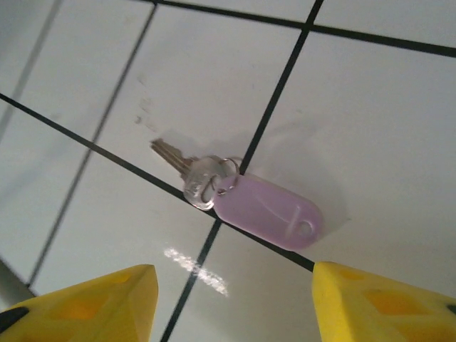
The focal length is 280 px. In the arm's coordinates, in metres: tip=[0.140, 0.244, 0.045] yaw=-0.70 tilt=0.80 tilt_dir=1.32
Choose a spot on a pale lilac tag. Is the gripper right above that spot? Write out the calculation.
Pale lilac tag: at (269, 210)
Spot straight below the gripper: (264, 268)
Offset right in the image ≈ 0.005 m
Offset up in the image ≈ 0.025 m
Image right, in the arm's axes = (cos(yaw), sin(yaw)) = (cos(-0.70), sin(-0.70)) = (0.765, -0.644)
Image up, in the arm's axes = (-sin(yaw), cos(yaw)) = (0.644, 0.765)
Move = offset right × image right + offset up × image up = 0.005 × (0.765, -0.644) + 0.025 × (0.644, 0.765) = (0.020, 0.016) m
Target = tip + move = (0.140, 0.244) + (0.020, 0.016) = (0.160, 0.260) m
Length of the move = √(0.020² + 0.016²) = 0.026 m
Lined up (within 0.02 m)? 0.026 ≥ 0.02, so no
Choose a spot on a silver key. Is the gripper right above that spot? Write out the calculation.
Silver key: at (194, 178)
Spot straight below the gripper: (264, 268)
Offset right in the image ≈ -0.032 m
Offset up in the image ≈ 0.043 m
Image right, in the arm's axes = (cos(yaw), sin(yaw)) = (cos(-0.70), sin(-0.70)) = (0.765, -0.644)
Image up, in the arm's axes = (-sin(yaw), cos(yaw)) = (0.644, 0.765)
Move = offset right × image right + offset up × image up = -0.032 × (0.765, -0.644) + 0.043 × (0.644, 0.765) = (0.003, 0.054) m
Target = tip + move = (0.140, 0.244) + (0.003, 0.054) = (0.143, 0.298) m
Length of the move = √(0.003² + 0.054²) = 0.054 m
Lined up (within 0.02 m)? 0.054 ≥ 0.02, so no
